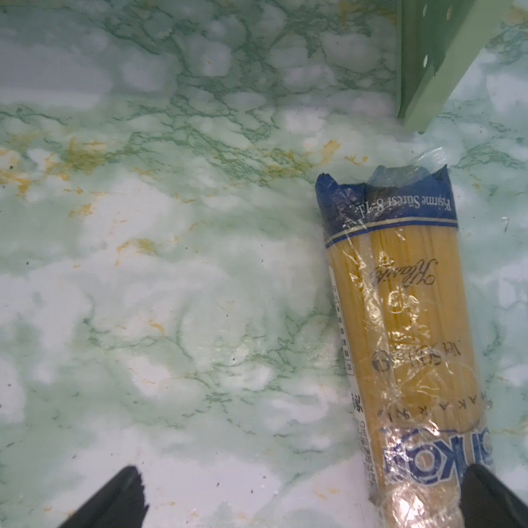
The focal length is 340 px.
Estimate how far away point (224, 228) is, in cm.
19.3
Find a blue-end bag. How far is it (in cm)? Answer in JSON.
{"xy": [405, 329], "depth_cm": 15.9}
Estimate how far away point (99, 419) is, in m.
0.18
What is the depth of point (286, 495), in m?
0.18
